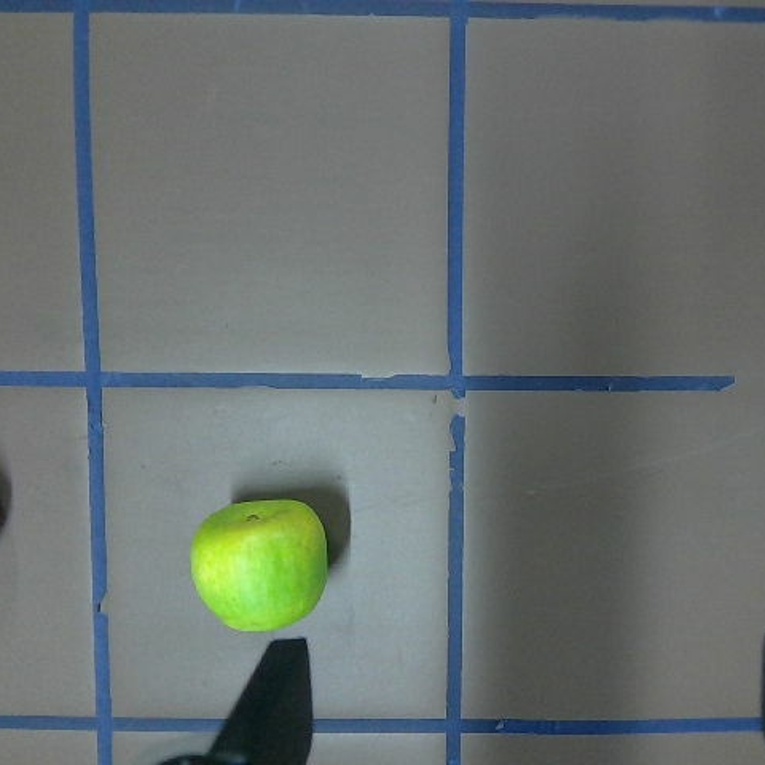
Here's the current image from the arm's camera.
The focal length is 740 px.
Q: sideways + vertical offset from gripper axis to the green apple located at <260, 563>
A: 140 millimetres left and 77 millimetres down
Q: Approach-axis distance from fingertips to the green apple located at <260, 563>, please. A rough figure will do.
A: 264 millimetres
